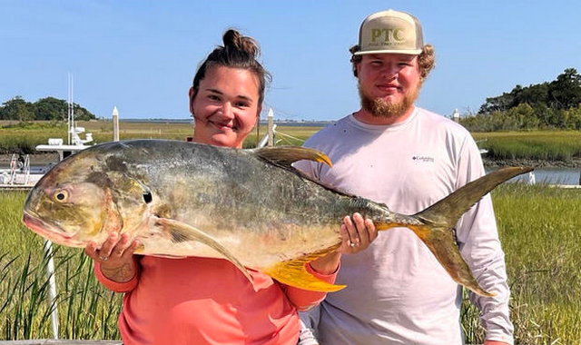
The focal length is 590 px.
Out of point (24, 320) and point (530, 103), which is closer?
point (24, 320)

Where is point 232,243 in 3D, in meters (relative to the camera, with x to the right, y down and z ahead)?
(-0.21, 0.26, 2.17)

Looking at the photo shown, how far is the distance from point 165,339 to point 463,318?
299cm

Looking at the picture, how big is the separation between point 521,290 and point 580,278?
1304 mm

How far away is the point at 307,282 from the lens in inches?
89.8

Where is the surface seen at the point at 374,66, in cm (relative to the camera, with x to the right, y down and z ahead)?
(44, -55, 304)

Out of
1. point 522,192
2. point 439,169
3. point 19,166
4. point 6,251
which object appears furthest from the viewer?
point 19,166

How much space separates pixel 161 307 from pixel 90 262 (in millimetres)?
2745

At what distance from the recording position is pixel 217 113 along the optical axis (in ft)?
7.80

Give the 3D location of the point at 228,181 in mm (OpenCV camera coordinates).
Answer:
(-233, 32, 2199)

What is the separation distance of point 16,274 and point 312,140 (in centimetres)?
416

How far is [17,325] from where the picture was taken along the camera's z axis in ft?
14.3

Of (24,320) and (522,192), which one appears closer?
(24,320)

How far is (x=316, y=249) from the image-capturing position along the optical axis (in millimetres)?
2391

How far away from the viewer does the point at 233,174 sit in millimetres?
2223

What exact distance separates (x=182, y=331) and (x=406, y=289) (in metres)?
1.17

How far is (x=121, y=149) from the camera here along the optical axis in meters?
2.09

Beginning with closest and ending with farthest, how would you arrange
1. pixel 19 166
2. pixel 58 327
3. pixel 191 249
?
pixel 191 249, pixel 58 327, pixel 19 166

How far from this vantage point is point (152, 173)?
206cm

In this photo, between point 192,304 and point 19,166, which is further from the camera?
point 19,166

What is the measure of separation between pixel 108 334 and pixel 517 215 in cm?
776

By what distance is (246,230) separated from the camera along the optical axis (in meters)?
2.20

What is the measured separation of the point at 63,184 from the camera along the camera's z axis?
78.2 inches
